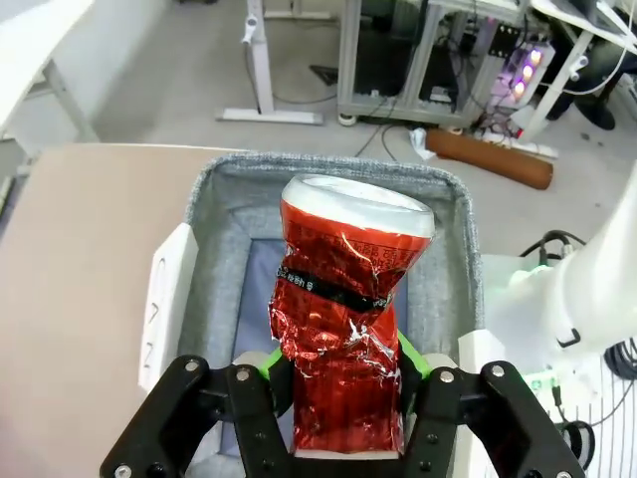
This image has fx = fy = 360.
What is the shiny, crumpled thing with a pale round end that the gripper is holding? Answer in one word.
Can
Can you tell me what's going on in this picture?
A black gripper with green parts holds a crushed red can over a grey fabric bin, with a cluttered workspace in the background.
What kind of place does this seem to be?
It looks like an indoor lab or workshop with a pale floor, desks, metal-framed equipment and cables.
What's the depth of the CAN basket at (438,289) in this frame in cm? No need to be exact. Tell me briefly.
About 31 cm.
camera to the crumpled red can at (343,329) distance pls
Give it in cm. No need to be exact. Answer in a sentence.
It's about 12 cm away.
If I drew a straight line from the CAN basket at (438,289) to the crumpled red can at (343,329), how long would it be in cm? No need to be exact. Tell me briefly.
Just about 22 cm.
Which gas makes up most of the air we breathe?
Nitrogen
